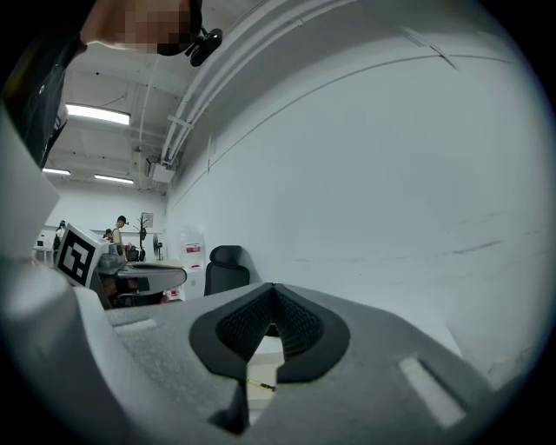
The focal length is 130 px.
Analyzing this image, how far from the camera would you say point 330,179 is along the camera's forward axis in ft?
1.987

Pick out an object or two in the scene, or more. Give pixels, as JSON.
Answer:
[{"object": "knife", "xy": [259, 386]}]

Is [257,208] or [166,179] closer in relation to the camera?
[257,208]

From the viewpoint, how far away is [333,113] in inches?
23.35

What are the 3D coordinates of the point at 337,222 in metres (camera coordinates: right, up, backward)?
(0.291, -0.012, -0.574)

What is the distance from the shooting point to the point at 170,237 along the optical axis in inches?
125.61

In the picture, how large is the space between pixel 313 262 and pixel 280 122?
38.70 inches

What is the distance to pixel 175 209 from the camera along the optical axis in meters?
2.886

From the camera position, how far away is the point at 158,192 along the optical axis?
4060 mm

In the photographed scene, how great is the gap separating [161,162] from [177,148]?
0.836 metres

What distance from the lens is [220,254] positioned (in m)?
1.016

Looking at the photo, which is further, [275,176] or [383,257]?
[275,176]

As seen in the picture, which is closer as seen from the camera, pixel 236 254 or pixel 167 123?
pixel 236 254

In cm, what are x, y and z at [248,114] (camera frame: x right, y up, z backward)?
(-28.1, 111.8, -114.5)

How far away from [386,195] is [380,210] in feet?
0.231

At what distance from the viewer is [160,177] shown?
8.944 feet

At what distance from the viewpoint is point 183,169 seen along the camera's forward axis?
265.1cm

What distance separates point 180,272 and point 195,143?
3033mm
